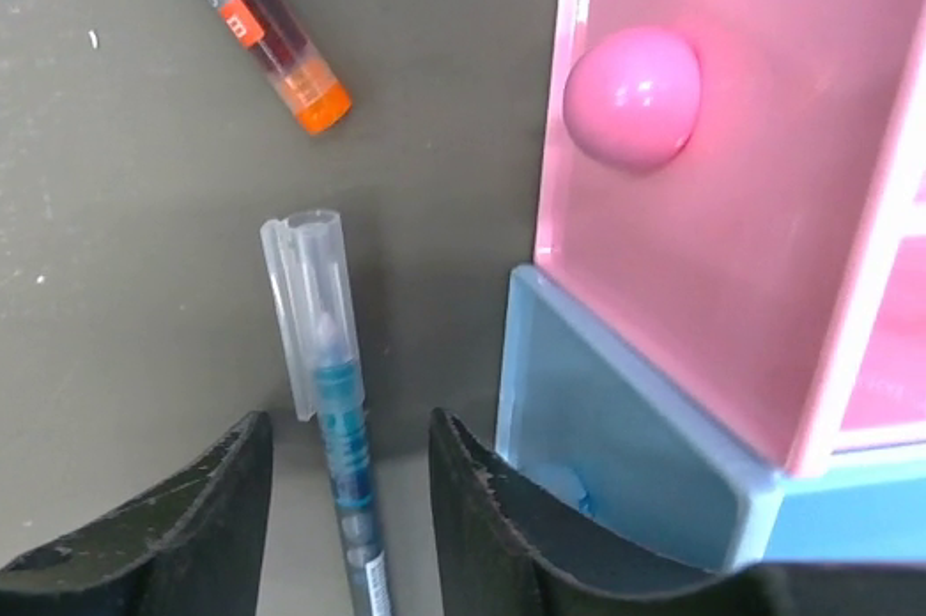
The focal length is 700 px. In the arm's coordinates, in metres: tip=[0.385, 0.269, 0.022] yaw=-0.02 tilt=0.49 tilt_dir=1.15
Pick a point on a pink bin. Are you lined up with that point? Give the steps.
Pink bin: at (721, 188)
Going straight down, the gripper lands at: (348, 429)
Gap right in the picture ≈ 0.036 m
Gap up in the picture ≈ 0.062 m
Picture right, in the arm's axes = (cos(yaw), sin(yaw)) = (cos(-0.02), sin(-0.02)) = (1.000, -0.020)
Picture up, in the arm's axes = (-sin(yaw), cos(yaw)) = (0.020, 1.000)
Move = gap right × picture right + gap up × picture up = 0.036 × (1.000, -0.020) + 0.062 × (0.020, 1.000) = (0.037, 0.061) m
Goal = tip + move = (0.385, 0.269) + (0.037, 0.061) = (0.422, 0.330) m
Length of the move = √(0.037² + 0.061²) = 0.071 m
Lined up (within 0.02 m)? 0.071 ≥ 0.02, so no
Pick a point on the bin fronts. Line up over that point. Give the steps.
Bin fronts: at (632, 418)
Going straight down, the gripper lands at: (348, 429)
Gap right in the picture ≈ 0.033 m
Gap up in the picture ≈ 0.026 m
Picture right, in the arm's axes = (cos(yaw), sin(yaw)) = (cos(-0.02), sin(-0.02)) = (1.000, -0.020)
Picture up, in the arm's axes = (-sin(yaw), cos(yaw)) = (0.020, 1.000)
Move = gap right × picture right + gap up × picture up = 0.033 × (1.000, -0.020) + 0.026 × (0.020, 1.000) = (0.034, 0.025) m
Goal = tip + move = (0.385, 0.269) + (0.034, 0.025) = (0.419, 0.294) m
Length of the move = √(0.034² + 0.025²) = 0.042 m
Lined up before moving (within 0.02 m)? 0.042 ≥ 0.02, so no
